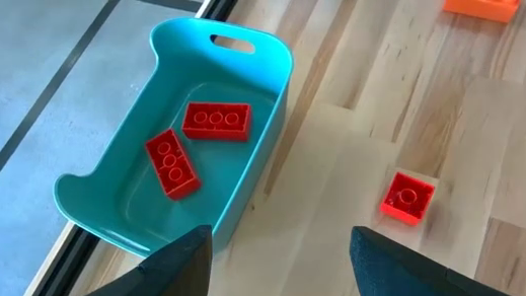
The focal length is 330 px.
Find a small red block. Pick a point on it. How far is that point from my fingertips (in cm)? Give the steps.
Where the fingertips would meet: pixel (288, 243), depth ≈ 11.0 cm
Small red block: pixel (179, 181), depth ≈ 30.3 cm
Forward = object depth - fingertip depth = 30.3 - 11.0 = 19.3 cm
Right of the fingertips ≈ -8.2 cm
Down from the fingertips ≈ -2.2 cm
Distance = sqrt(forward^2 + right^2 + down^2) = sqrt(19.3^2 + (-8.2)^2 + (-2.2)^2) = 21.1 cm
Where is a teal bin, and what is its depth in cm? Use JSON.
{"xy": [115, 202], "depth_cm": 31.3}
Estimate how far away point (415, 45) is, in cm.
33.6
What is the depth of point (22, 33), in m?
1.742
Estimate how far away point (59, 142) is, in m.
1.422
